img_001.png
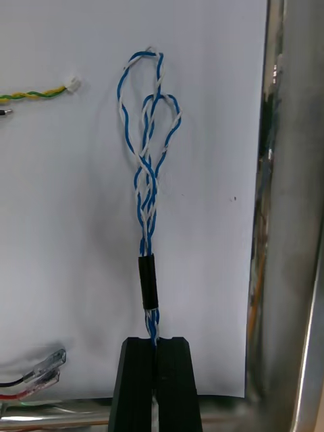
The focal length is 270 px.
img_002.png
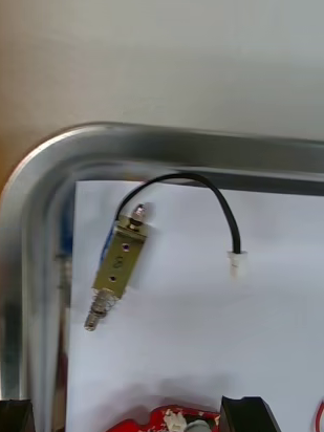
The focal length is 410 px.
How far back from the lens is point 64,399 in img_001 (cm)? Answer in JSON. {"answer_cm": 15.2}
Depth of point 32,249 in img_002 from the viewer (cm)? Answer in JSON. {"answer_cm": 15.0}
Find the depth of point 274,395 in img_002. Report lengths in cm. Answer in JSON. {"answer_cm": 21.4}
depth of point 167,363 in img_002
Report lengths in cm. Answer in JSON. {"answer_cm": 20.0}
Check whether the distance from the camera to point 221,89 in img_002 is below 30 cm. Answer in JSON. {"answer": true}
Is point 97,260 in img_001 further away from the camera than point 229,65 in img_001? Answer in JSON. {"answer": true}
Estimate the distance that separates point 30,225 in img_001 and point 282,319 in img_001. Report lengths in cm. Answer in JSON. {"answer_cm": 12.1}
